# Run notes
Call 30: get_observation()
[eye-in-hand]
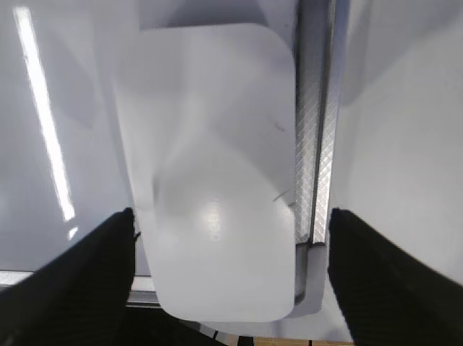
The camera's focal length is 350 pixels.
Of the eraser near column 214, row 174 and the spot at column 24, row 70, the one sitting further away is the spot at column 24, row 70.
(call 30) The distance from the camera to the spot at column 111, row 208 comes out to 17.8 centimeters.
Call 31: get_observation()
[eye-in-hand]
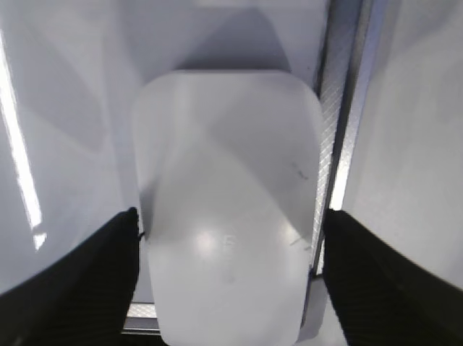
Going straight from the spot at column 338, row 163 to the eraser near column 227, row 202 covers 5.4 centimeters.
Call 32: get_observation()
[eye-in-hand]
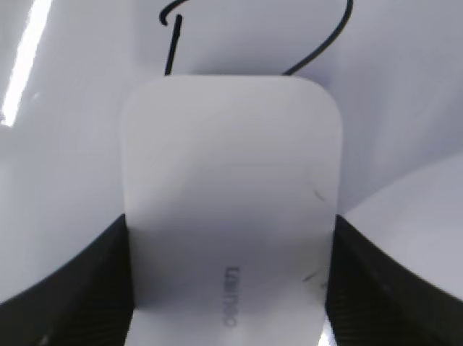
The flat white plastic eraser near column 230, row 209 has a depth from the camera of 10.4 centimeters.
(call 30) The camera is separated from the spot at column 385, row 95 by 15.4 centimeters.
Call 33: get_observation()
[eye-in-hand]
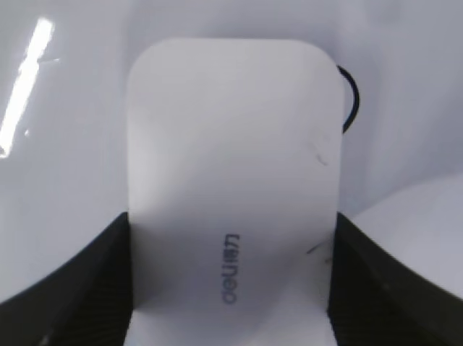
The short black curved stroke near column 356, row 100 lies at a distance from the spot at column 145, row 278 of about 9.5 centimeters.
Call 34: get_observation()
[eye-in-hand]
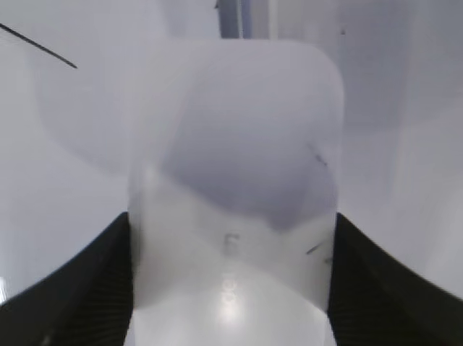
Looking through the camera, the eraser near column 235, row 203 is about 10.3 centimeters away.
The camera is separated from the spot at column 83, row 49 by 18.8 centimeters.
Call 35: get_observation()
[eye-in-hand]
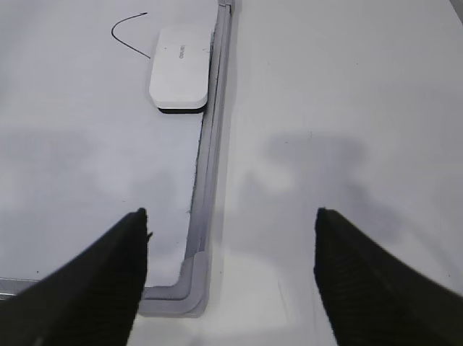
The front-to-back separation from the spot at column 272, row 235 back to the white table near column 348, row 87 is 10.2 centimeters.
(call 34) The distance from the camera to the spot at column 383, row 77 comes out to 22.0 centimeters.
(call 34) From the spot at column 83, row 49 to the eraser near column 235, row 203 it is 13.7 centimeters.
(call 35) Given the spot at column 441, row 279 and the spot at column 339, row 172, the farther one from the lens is the spot at column 339, row 172.
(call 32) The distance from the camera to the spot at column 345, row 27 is 12.2 centimeters.
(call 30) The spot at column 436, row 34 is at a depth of 14.1 centimeters.
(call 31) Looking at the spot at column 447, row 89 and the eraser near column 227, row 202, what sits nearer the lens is the eraser near column 227, row 202.
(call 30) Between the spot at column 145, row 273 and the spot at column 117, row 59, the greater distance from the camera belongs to the spot at column 145, row 273.
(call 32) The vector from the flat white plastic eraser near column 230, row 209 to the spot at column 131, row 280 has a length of 3.5 centimeters.
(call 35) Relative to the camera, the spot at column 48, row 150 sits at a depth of 36.2 centimeters.
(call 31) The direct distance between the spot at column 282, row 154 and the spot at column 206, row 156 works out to 2.5 centimeters.
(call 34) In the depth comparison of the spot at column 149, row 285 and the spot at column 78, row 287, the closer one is the spot at column 78, row 287.
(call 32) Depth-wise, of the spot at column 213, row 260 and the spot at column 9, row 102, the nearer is the spot at column 213, row 260.
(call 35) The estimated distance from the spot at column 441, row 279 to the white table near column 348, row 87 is 22.7 centimeters.
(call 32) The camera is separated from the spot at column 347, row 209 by 14.2 centimeters.
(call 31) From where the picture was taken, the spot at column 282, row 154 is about 11.8 centimeters away.
